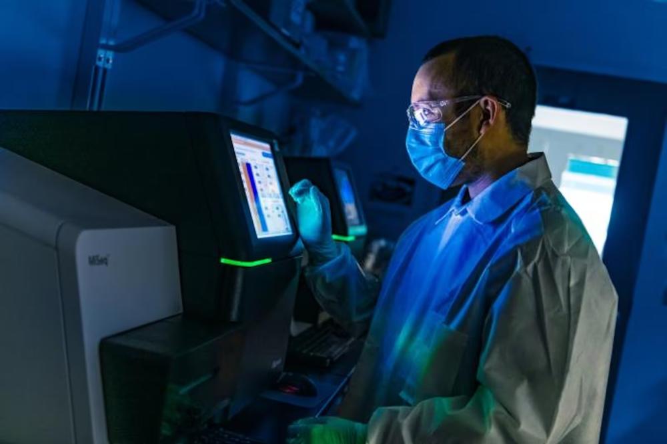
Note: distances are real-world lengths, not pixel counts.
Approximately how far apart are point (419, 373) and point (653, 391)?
2.36 m

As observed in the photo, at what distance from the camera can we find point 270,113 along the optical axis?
2.75 metres

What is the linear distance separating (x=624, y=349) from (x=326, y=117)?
1.82 meters

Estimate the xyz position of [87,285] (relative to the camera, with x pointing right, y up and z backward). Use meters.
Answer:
(-0.33, -0.08, -0.81)

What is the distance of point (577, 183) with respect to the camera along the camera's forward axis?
316 cm

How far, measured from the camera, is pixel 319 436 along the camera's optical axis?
96cm

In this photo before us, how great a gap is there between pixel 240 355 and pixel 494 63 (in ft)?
2.25

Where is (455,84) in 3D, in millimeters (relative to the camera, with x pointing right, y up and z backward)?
(223, 253, -1118)

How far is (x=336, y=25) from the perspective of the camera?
2.79m

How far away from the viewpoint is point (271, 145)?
4.18 ft

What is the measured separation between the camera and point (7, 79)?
123cm

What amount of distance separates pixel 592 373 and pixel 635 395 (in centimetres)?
231

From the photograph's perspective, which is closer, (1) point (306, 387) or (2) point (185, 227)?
(2) point (185, 227)

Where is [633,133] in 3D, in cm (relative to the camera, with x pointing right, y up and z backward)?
(149, 44, -302)

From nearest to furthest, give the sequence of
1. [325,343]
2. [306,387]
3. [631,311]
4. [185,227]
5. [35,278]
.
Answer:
[35,278] < [185,227] < [306,387] < [325,343] < [631,311]

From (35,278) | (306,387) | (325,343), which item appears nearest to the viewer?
(35,278)

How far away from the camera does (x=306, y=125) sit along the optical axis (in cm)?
290

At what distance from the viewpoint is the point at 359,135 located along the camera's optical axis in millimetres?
3135

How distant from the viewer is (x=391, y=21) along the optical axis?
309cm

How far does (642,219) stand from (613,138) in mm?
434

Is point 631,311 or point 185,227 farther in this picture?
point 631,311

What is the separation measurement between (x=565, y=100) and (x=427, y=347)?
238 centimetres

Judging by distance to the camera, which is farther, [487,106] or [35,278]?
[487,106]
